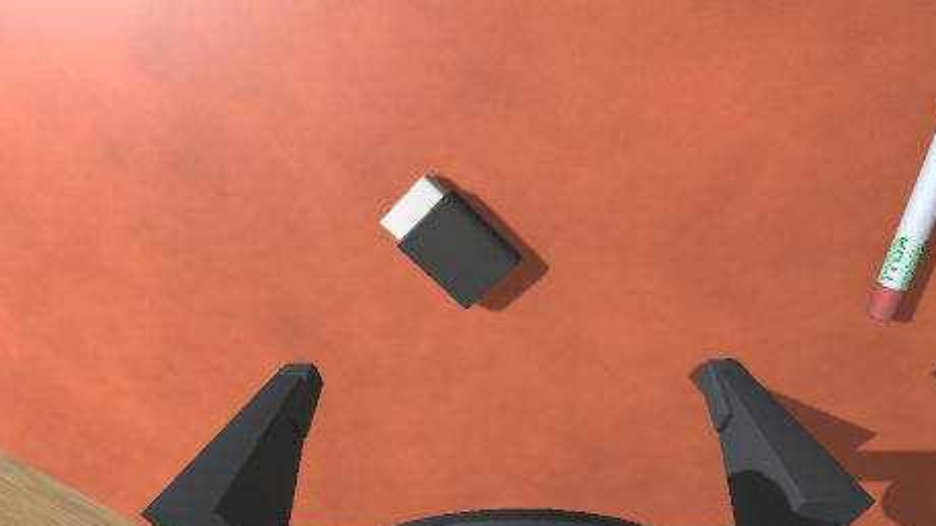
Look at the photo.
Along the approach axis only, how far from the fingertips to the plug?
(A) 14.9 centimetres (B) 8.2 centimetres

(B) 8.2 centimetres

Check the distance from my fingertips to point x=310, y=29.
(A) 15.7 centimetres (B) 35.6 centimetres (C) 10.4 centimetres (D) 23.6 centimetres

(A) 15.7 centimetres

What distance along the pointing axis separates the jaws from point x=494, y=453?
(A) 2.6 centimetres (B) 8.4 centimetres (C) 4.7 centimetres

(C) 4.7 centimetres

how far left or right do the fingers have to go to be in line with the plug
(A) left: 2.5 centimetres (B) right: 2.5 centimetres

(A) left: 2.5 centimetres

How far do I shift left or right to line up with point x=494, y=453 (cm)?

Left: 1.1 centimetres

